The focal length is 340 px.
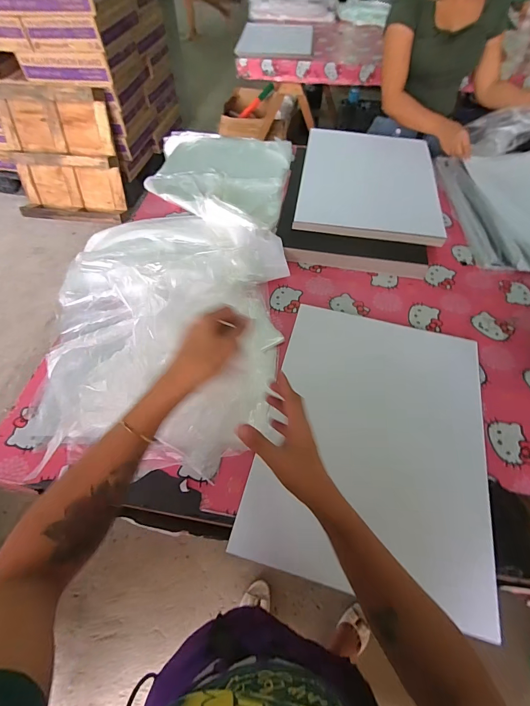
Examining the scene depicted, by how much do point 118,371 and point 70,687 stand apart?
121.3 centimetres

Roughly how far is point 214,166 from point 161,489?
1.008 metres

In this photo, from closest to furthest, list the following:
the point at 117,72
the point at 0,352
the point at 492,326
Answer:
the point at 492,326 → the point at 0,352 → the point at 117,72

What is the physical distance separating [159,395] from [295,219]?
2.328ft

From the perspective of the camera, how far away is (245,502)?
54.9 cm

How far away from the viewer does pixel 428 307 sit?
0.803 meters

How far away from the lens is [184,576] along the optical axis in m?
1.248

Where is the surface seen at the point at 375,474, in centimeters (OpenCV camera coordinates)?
(18.7, 20.5, 57.6)

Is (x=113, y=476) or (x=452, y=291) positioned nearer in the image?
(x=113, y=476)

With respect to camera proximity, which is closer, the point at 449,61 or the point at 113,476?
the point at 113,476

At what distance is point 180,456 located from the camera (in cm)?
57.6

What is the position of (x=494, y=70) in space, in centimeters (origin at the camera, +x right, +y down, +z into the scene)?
(82.8, -101.8, 122.3)

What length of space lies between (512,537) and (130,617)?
1.275 m

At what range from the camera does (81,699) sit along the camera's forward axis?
1.081 meters

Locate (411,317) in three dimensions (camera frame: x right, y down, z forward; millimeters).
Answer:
(341, -84, 790)

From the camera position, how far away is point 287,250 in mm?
904

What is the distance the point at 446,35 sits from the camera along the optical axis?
1.106 m

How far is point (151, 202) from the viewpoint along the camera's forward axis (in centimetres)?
103.9

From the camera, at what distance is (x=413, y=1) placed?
41.37 inches

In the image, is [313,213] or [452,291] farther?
[313,213]

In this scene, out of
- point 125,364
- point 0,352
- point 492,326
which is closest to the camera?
point 125,364

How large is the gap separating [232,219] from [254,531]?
737mm

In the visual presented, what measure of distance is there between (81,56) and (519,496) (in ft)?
9.701
